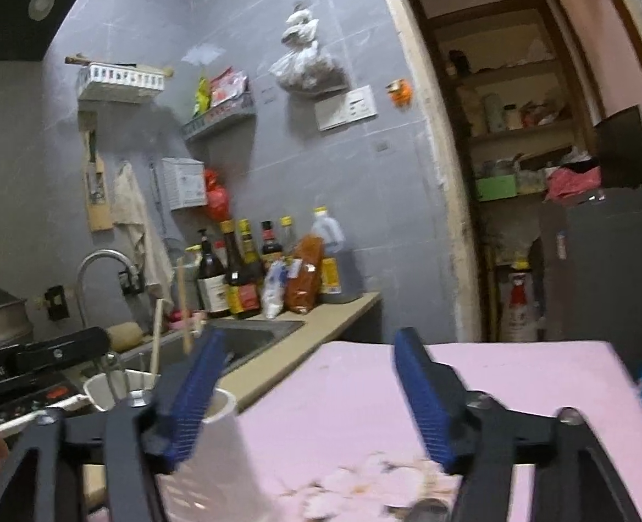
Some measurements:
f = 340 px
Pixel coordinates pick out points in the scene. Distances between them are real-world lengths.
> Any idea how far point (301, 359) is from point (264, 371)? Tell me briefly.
~7.3 cm
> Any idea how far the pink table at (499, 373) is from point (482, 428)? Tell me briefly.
~36.3 cm
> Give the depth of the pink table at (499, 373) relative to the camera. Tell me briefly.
Somewhere near 36.5 cm.
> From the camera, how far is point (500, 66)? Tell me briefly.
Approximately 158.9 cm.
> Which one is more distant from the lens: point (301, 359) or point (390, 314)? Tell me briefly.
I'd go with point (390, 314).
